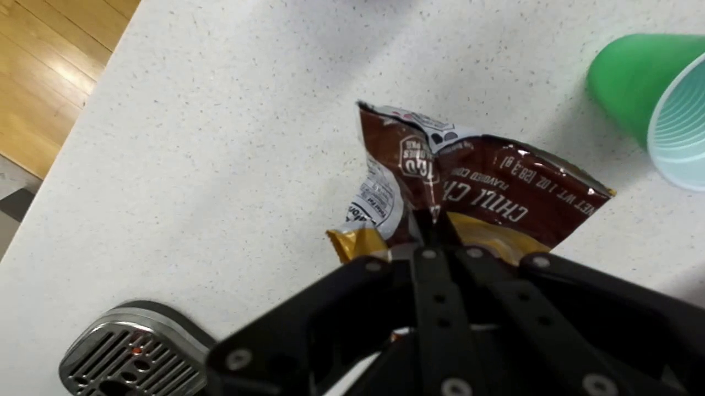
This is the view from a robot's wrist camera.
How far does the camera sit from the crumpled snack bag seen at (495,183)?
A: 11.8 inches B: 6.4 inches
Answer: B
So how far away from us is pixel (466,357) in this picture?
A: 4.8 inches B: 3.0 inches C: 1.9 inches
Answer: B
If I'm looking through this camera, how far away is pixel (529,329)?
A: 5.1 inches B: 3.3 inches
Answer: B
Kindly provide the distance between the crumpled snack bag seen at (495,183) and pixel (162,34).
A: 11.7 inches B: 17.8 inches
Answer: A
